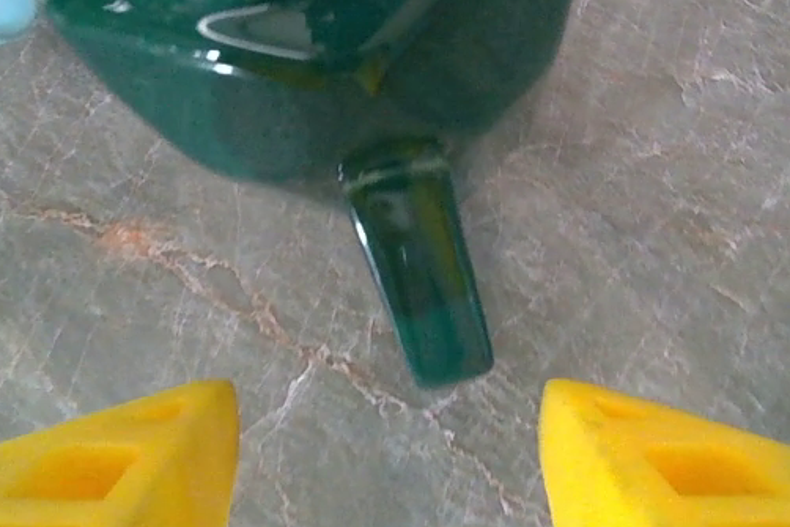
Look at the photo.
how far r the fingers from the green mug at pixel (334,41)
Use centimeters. 6 centimeters
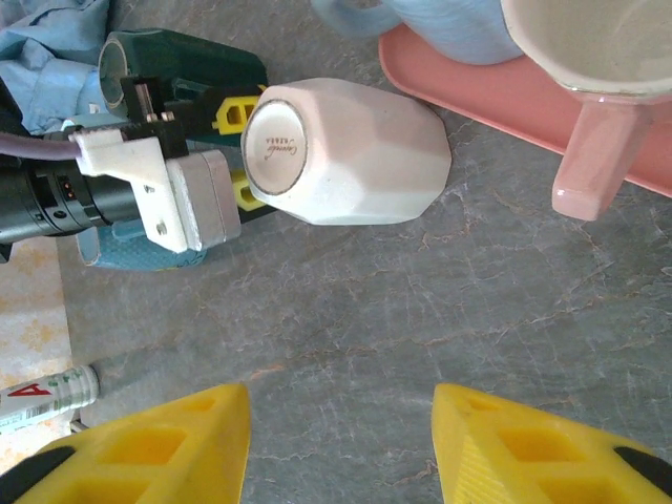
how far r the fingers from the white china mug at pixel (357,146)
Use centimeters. 14 centimeters
